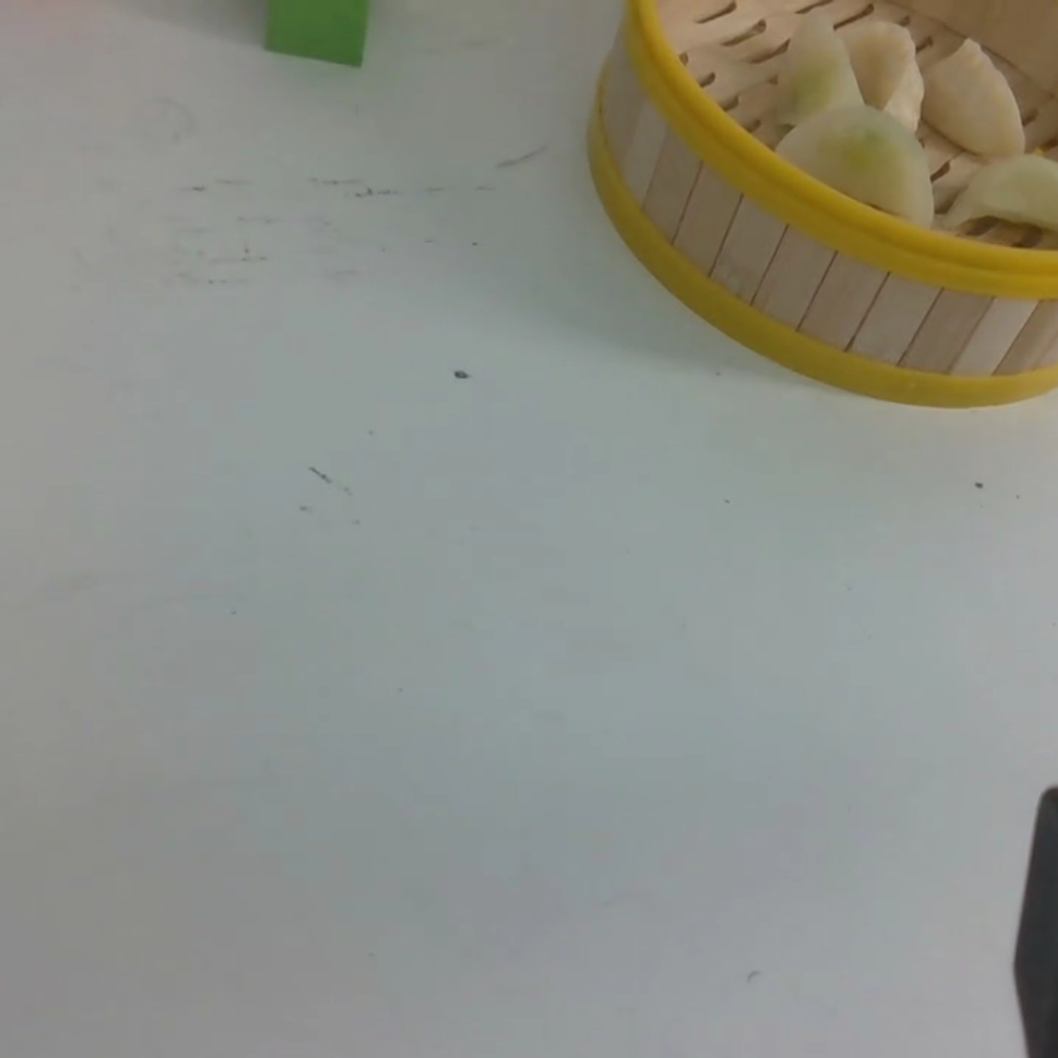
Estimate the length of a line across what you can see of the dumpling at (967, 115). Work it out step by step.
True size ~ 3.1 cm
Edge pixels: (944, 134), (1007, 84)
Size in the image = sqrt((1007 - 944)**2 + (134 - 84)**2) = 80 px
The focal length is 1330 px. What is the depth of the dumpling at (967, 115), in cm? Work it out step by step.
Distance from the camera = focal length * true size / size in the image = 1330 * 3.1 / 80 = 51.5 cm
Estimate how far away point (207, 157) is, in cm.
44.1
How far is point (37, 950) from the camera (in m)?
0.278
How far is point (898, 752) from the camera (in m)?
0.367
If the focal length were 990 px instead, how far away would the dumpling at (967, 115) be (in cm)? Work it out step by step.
Distance from the camera = focal length * true size / size in the image = 990 * 3.1 / 80 = 38.4 cm
